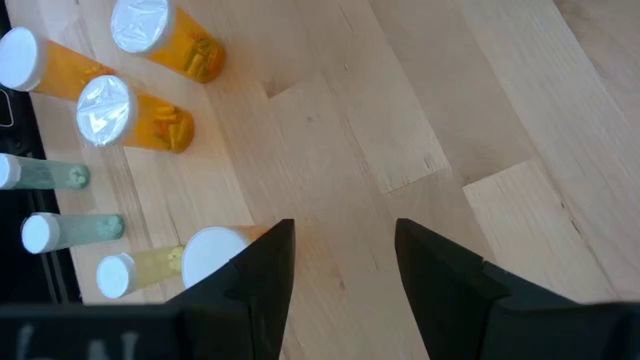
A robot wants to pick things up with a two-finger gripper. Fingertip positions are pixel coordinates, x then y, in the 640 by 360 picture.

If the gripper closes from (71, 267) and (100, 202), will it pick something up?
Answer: Yes

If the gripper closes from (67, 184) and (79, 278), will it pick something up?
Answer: Yes

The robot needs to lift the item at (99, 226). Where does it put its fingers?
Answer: [[71, 251], [88, 208]]

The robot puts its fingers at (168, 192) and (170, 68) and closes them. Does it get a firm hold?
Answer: No

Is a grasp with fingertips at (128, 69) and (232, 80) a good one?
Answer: No

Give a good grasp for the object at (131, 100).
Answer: [[137, 180], [139, 61]]

